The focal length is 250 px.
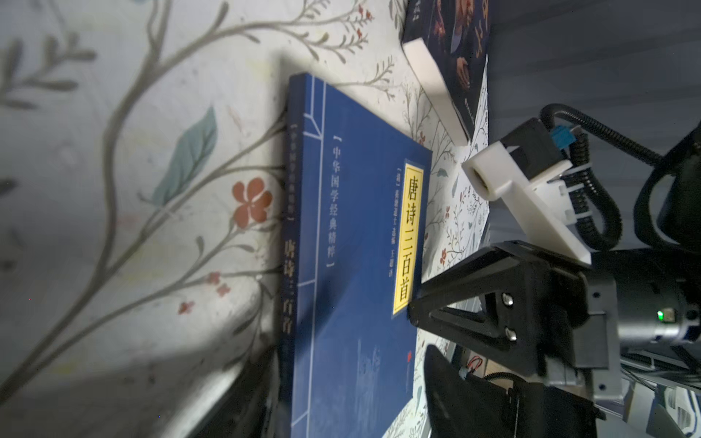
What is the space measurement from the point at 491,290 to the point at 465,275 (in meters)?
0.029

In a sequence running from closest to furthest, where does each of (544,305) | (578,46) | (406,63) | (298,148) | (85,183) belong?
(85,183), (298,148), (544,305), (406,63), (578,46)

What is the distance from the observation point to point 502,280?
152 mm

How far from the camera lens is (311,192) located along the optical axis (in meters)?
0.089

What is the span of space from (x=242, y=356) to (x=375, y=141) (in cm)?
10.2

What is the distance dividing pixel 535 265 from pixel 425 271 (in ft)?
0.309

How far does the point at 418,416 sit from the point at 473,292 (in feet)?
0.558

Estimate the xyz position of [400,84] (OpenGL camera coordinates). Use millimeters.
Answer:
(32, 81, -158)

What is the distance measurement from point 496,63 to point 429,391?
43.7 cm

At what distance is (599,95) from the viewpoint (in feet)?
1.068

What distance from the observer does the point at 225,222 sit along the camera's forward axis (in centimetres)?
7.7

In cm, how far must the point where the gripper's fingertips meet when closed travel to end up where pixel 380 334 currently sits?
5.6

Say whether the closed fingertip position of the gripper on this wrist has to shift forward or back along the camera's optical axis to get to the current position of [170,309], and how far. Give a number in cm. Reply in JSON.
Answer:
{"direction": "back", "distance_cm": 2.8}

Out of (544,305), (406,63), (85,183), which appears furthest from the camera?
(406,63)

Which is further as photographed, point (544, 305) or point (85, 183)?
point (544, 305)

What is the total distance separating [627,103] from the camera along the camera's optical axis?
316mm

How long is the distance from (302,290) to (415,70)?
156mm

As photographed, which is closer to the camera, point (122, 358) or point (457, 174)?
point (122, 358)

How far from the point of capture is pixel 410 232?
16.9cm

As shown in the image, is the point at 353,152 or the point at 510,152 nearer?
the point at 353,152

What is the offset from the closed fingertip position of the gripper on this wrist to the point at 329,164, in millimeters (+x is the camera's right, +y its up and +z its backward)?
(-8, 70, 0)

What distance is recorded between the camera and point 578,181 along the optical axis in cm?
16.4

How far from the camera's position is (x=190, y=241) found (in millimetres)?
70

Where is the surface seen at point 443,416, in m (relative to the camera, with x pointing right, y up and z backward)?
(0.025, -0.050, -0.066)

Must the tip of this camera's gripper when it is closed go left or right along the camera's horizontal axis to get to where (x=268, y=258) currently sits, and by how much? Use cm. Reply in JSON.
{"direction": "left", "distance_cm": 3.0}

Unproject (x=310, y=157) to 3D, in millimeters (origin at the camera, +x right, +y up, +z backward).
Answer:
(-14, 20, -87)

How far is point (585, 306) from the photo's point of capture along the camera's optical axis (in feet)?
0.405
